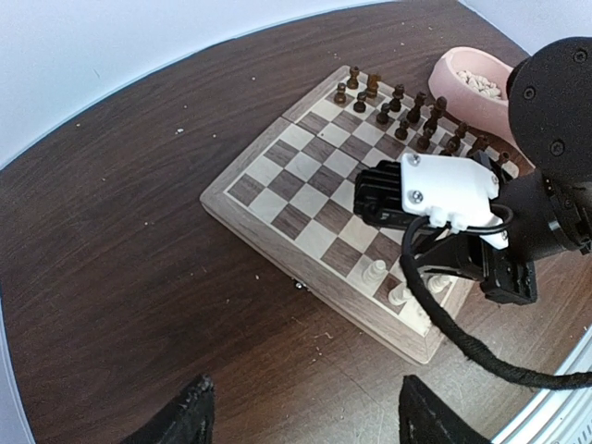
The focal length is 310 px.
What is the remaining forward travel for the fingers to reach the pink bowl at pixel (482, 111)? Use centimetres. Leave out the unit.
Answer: 35.0
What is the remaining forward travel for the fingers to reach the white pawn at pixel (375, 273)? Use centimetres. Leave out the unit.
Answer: 18.1
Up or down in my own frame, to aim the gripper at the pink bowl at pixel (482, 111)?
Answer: up
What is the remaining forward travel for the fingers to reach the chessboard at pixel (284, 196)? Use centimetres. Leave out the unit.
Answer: 24.6
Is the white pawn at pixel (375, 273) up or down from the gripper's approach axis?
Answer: down
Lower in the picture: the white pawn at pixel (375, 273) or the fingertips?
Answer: the fingertips
